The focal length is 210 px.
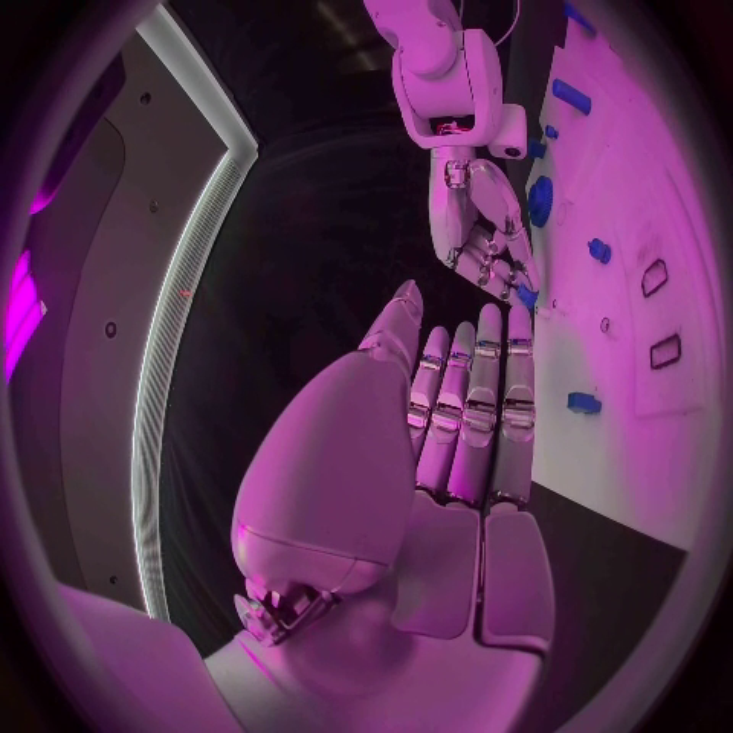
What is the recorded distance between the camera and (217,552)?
61.5cm

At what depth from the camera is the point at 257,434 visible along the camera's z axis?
64.4cm

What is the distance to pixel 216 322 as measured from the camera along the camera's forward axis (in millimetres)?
765

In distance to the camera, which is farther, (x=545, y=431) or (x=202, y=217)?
(x=202, y=217)

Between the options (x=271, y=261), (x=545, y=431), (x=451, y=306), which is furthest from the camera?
(x=271, y=261)

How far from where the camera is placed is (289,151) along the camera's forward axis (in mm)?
842

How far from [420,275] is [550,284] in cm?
43.2

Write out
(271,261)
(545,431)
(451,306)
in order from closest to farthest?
(545,431), (451,306), (271,261)

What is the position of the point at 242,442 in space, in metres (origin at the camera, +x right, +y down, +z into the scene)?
(-0.452, 0.209, 0.654)

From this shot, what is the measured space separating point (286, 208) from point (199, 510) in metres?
1.127

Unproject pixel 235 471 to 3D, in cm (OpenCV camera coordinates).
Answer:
(-48.5, 29.9, 64.4)

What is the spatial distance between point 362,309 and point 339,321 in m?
0.076

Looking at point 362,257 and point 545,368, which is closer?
point 545,368

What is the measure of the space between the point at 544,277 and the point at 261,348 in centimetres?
77.5

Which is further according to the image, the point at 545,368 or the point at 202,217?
the point at 202,217

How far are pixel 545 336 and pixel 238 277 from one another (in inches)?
39.33

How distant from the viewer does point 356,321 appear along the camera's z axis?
2.044 ft

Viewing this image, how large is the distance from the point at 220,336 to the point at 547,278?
100.7cm

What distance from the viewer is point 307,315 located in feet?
2.177

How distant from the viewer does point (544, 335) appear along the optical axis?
0.206 metres

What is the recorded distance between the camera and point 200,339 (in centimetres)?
77.9

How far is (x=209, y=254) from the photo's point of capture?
2.821ft

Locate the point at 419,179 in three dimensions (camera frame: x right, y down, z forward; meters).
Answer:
(0.187, -0.566, 0.653)
